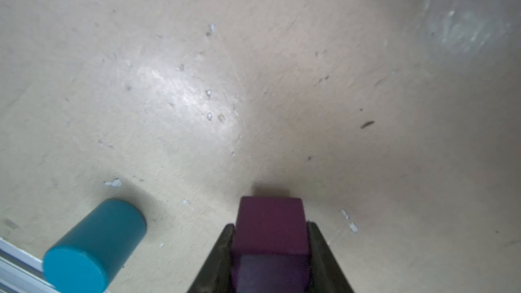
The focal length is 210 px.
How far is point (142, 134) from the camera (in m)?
0.11
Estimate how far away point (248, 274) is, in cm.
8.0
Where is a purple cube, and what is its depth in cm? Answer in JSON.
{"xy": [270, 275], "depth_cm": 8.0}
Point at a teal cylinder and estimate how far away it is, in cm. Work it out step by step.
Location: (92, 249)
Edges: (74, 227), (118, 271)
Size in the image = sqrt((118 - 74)^2 + (271 - 227)^2) = 62 px
True size: about 2.9 cm
Distance = focal length * true size / size in the image = 210 * 2.9 / 62 = 9.8 cm
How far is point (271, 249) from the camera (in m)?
0.08
